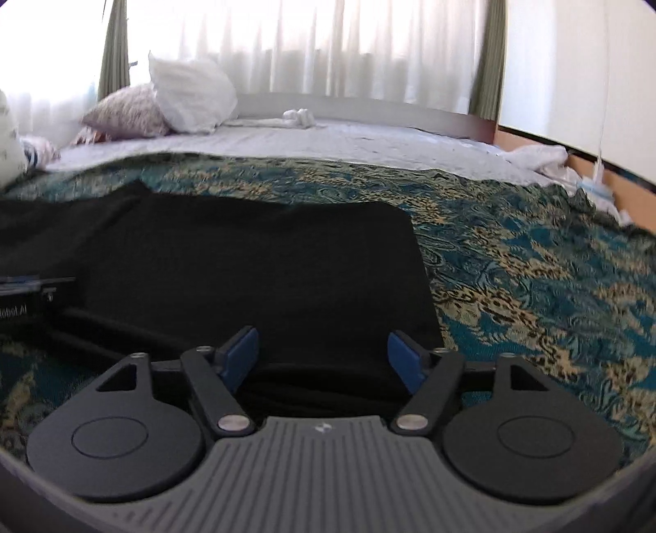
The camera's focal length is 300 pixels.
Okay, the pants located at (246,263) versus the spot at pixel (502,245): which one's closer to the camera? Answer in a sentence.
Measured from the camera, the closer of the pants located at (246,263) and the spot at pixel (502,245) is the pants located at (246,263).
In this picture, how far from the camera is the spot at pixel (399,47)? Answer in a sentence.
The spot at pixel (399,47) has a depth from the camera of 134.4 centimetres.
Could you estimate how far the spot at pixel (276,49) is from the camera? Answer in a sentence.
The scene depth at the spot at pixel (276,49) is 135.1 centimetres.
Estimate depth: the spot at pixel (579,266). Answer in a sentence.
The range from the camera to the spot at pixel (579,266) is 26.9 centimetres.
Say the depth of the spot at pixel (168,253). Answer in a sentence.
From the viewpoint of this photo, the spot at pixel (168,253) is 22.2 centimetres away.
For this image, is the spot at pixel (226,76) less than 200 centimetres away from the camera?
Yes
What's the camera depth reading for the spot at pixel (272,37)? Answer in a sentence.
From the viewpoint of this photo, the spot at pixel (272,37) is 131.6 centimetres away.
